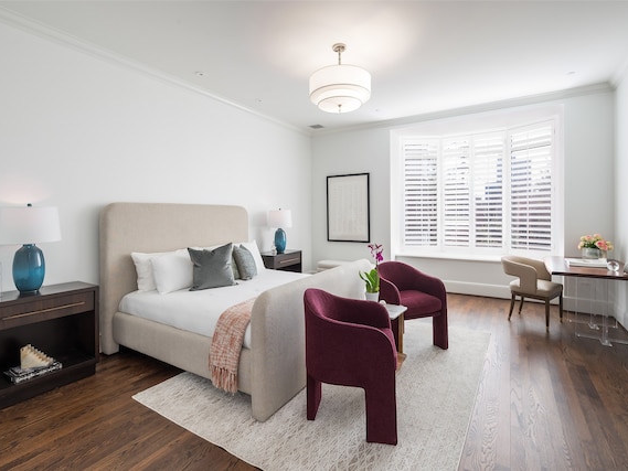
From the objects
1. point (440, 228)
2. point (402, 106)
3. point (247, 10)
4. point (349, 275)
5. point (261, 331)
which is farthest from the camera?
point (440, 228)

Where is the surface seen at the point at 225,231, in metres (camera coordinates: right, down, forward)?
(-1.13, -0.06, 4.30)

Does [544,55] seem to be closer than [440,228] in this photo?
Yes

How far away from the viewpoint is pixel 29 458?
1778 mm

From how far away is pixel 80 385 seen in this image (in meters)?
2.57

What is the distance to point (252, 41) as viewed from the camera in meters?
2.98

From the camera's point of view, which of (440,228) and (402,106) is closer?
(402,106)

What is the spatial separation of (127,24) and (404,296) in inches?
133

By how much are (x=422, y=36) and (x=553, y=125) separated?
2.98 meters

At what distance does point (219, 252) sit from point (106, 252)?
1000 mm

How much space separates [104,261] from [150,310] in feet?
2.30

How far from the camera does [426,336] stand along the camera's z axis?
356cm

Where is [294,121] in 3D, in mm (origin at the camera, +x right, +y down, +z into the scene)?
(-332, -1878, 5568)

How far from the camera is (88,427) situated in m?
2.05

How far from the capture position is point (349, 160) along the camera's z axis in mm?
5999

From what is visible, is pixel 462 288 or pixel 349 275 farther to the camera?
pixel 462 288

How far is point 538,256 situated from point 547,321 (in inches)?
62.4

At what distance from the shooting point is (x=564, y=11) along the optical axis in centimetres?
264

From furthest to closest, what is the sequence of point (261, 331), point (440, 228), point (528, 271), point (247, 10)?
point (440, 228) → point (528, 271) → point (247, 10) → point (261, 331)

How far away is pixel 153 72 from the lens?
353cm

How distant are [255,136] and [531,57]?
11.4ft

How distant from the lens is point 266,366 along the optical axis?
2.06 m

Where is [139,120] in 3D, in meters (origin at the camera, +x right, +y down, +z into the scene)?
(-1.82, -1.20, 3.49)
